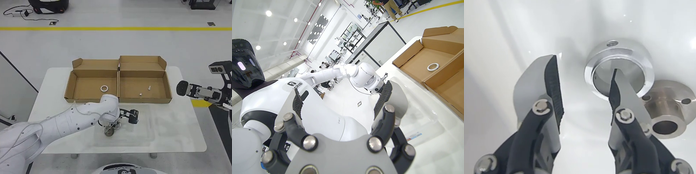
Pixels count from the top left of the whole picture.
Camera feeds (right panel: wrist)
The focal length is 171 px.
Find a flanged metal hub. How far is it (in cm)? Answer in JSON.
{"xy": [671, 112], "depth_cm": 12.0}
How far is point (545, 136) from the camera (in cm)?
8.3
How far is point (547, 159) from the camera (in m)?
0.08
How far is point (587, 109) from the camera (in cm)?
16.6
